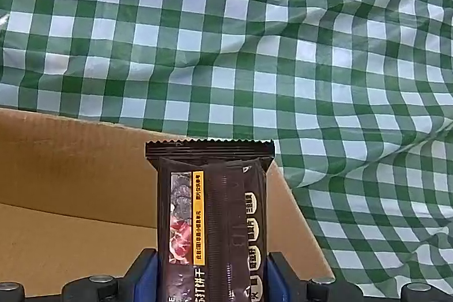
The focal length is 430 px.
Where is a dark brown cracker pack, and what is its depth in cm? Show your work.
Pixel: (211, 234)
Edge pixels: (159, 259), (265, 258)
Apparent size = √((265 - 159)² + (259 - 258)²) = 106 px
Actual size ≈ 3.3 cm
Distance = focal length × actual size / apparent size = 430 × 3.3 / 106 = 13.4 cm
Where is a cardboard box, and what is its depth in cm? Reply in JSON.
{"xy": [33, 188], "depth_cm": 39.0}
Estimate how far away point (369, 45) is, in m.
0.645
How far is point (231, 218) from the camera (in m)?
0.142
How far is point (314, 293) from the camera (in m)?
0.096
